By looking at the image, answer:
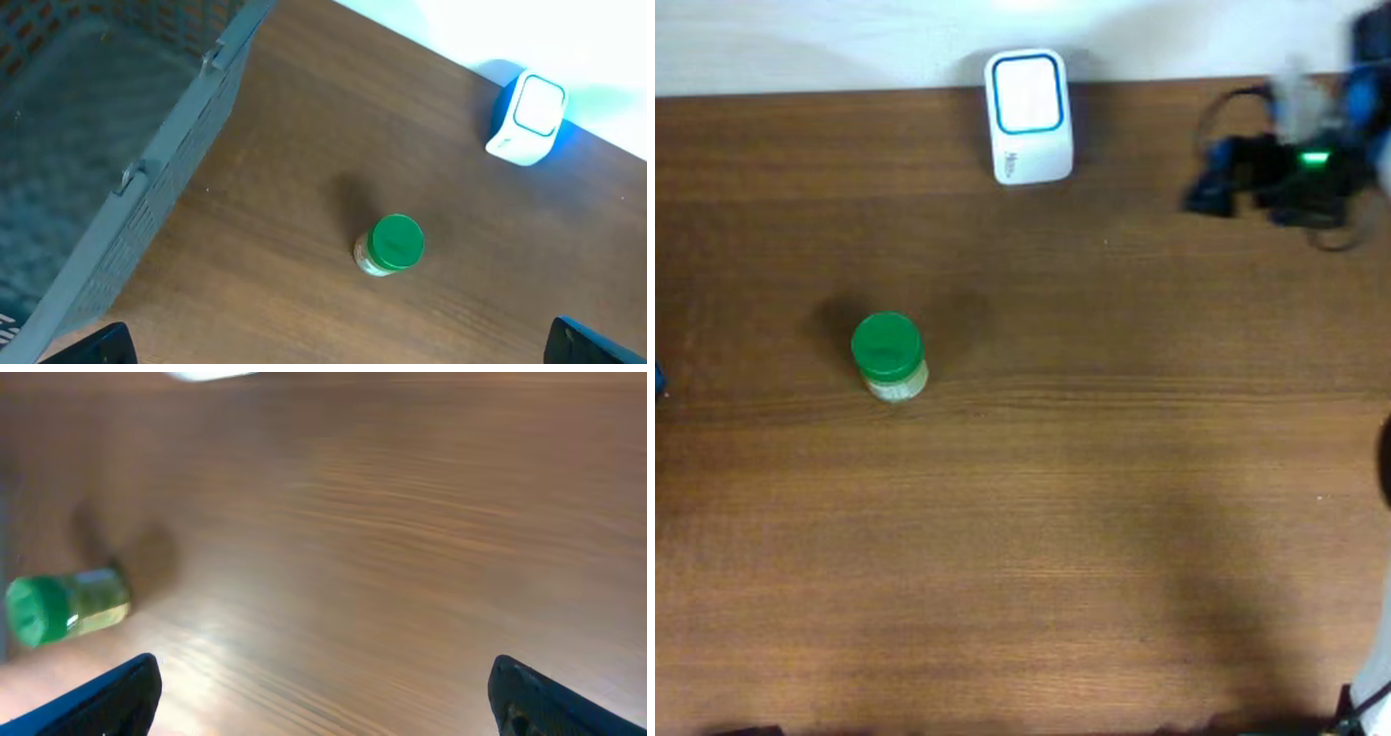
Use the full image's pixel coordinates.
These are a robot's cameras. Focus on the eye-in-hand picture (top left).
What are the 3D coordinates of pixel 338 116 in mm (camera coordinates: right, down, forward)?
(24, -99, 639)

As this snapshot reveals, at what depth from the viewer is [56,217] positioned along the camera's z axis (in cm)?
48.8

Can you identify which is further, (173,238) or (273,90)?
(273,90)

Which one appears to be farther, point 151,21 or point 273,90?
point 273,90

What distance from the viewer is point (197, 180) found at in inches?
21.96

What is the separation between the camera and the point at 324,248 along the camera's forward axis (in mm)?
563

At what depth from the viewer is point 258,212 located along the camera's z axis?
0.561 metres

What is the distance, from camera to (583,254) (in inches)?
25.78

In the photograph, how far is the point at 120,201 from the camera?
0.841ft

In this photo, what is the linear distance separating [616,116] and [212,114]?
2.252ft

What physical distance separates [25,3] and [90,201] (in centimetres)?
23.7

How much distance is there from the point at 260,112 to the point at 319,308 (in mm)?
288

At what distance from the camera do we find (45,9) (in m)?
0.529

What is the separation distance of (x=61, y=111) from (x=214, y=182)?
0.202 m

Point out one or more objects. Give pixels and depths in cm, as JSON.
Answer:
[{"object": "table", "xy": [278, 157], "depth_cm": 59.4}]

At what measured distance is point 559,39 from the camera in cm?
62.5

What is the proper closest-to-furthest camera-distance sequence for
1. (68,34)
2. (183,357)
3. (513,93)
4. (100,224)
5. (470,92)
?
(100,224) → (183,357) → (68,34) → (513,93) → (470,92)

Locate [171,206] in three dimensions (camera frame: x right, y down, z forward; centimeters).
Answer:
(-18.0, 2.9, 50.5)
